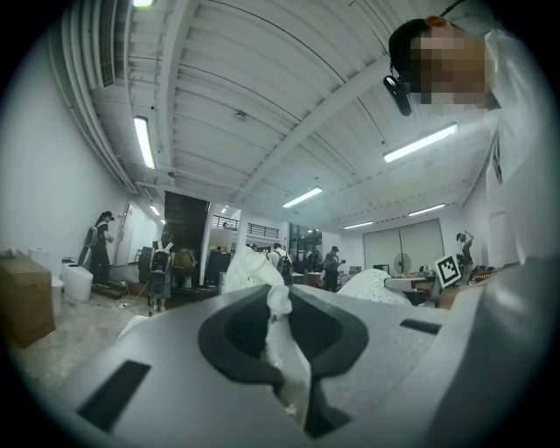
**Question:** distance camera the surface at column 189, row 120
No need to be exact.
**Answer:** About 5 feet

**Question:** What is the depth value of the surface at column 214, row 280? No need to be exact.
**Answer:** About 10 feet

**Question:** The surface at column 193, row 125: less than 2 feet from camera?
**Answer:** No

**Question:** What's the distance between the surface at column 388, row 172 and the surface at column 214, row 280? No need to be exact.
**Answer:** About 16 feet

**Question:** Report the depth value at the surface at column 323, row 206. No need to be exact.
**Answer:** About 13 feet

**Question:** Not the pixel distance, the real one: how far is the surface at column 185, row 192 from the surface at column 189, row 120? No need to be exact.
**Answer:** About 7 feet

**Question:** quick check: the surface at column 185, row 192 or the surface at column 232, row 157 closer to cam?
**Answer:** The surface at column 232, row 157

